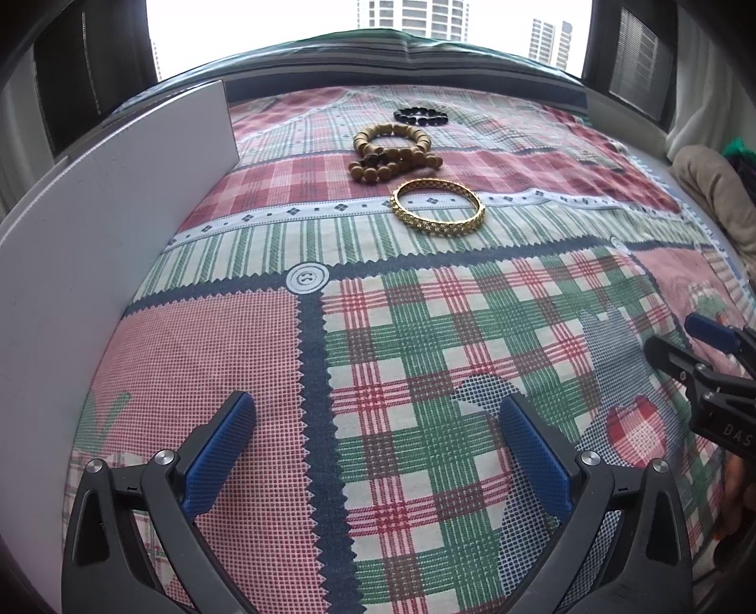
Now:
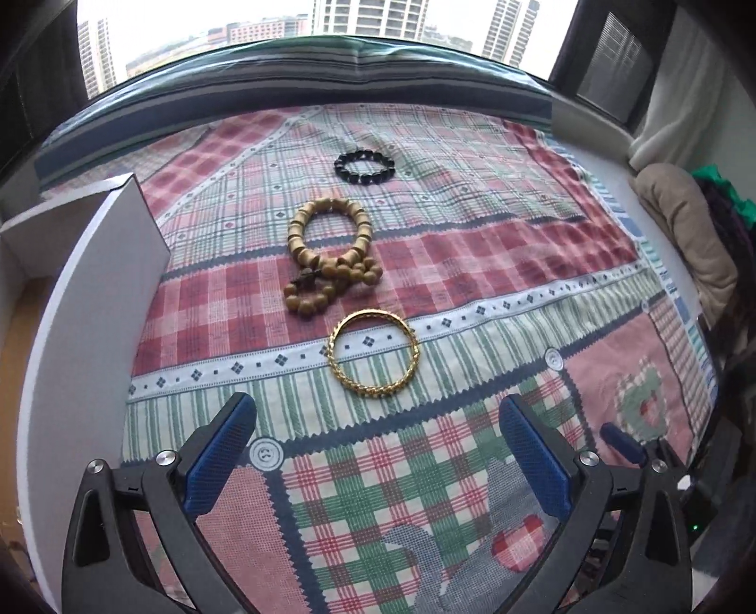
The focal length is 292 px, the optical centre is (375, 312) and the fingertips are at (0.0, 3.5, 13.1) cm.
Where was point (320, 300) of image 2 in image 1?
[384, 170]
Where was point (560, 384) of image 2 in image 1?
[633, 262]
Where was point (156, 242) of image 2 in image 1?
[230, 140]
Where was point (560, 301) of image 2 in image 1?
[614, 209]
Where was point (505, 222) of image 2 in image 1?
[552, 153]
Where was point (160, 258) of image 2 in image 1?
[231, 154]
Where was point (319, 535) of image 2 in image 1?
[358, 380]
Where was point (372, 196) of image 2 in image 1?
[429, 130]
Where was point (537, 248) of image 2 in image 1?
[584, 172]
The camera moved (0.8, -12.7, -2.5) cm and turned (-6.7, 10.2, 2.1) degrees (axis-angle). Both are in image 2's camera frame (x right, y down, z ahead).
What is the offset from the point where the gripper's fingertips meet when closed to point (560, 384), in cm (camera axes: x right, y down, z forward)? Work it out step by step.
Match in image 1: (633, 262)
Lens distortion: too large to triangulate
Depth by eye ≈ 21.0 cm
Right of the camera ≈ 16.0 cm
Down from the camera ≈ 6.2 cm
From the fingertips = (right, down, depth) − fingertips = (16.0, 6.2, 21.0) − (0.0, 3.5, 13.1) = (16.0, 2.7, 7.9) cm
Would closing now pinch that exact spot? no
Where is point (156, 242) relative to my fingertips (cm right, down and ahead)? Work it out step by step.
Match in image 1: (230, 140)
Lens distortion: too large to triangulate
Depth by eye ≈ 20.5 cm
Right of the camera ≈ -19.9 cm
Down from the camera ≈ -6.4 cm
From the fingertips = (right, down, depth) − fingertips = (-19.9, -6.4, 20.5) − (0.0, 3.5, 13.1) = (-19.9, -9.9, 7.4) cm
Would closing now pinch that exact spot? no
